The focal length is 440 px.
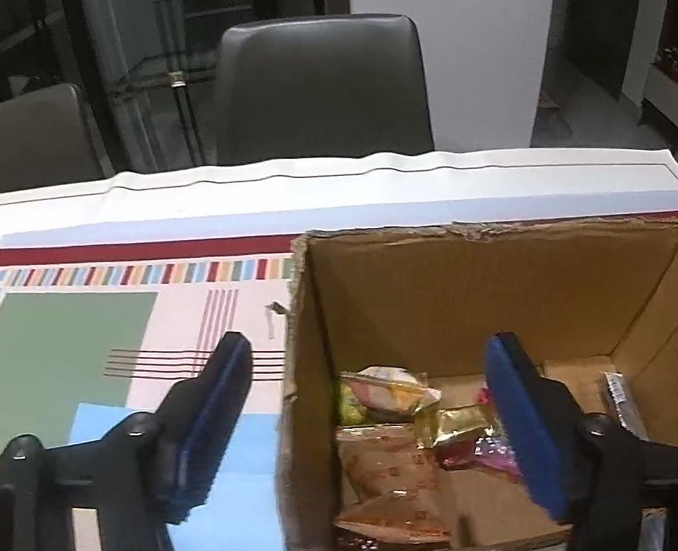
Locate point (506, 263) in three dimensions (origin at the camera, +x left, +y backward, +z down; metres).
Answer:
(-0.088, -0.218, -0.005)

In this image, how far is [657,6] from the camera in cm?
154.4

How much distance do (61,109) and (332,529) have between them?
71.4 cm

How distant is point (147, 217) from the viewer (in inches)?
19.06

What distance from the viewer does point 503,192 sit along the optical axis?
46.8 centimetres

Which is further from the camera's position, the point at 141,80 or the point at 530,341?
the point at 141,80

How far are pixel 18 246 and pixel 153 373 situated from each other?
12.69 inches

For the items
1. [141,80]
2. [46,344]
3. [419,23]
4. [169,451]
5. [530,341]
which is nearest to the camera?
[169,451]

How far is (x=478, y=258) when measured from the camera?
0.705 ft

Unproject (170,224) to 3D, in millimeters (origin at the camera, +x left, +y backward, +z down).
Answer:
(193, -469, -55)

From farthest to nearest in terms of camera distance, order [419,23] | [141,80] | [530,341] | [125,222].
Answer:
[141,80] → [419,23] → [125,222] → [530,341]

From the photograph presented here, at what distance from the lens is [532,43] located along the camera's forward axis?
107.1cm

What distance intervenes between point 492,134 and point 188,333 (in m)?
1.256

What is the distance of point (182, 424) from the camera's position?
7.8cm

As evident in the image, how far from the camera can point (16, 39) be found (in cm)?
113.2

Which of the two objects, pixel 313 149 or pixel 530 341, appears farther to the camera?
pixel 313 149

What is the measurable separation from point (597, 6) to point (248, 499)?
330.7 centimetres

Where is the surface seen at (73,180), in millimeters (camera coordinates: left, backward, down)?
(448, -620, -145)

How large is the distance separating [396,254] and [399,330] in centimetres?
6.5

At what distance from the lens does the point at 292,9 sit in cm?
111.8

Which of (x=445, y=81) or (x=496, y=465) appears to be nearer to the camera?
(x=496, y=465)

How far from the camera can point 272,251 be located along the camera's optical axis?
430mm

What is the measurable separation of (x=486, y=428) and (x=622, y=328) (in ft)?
0.426
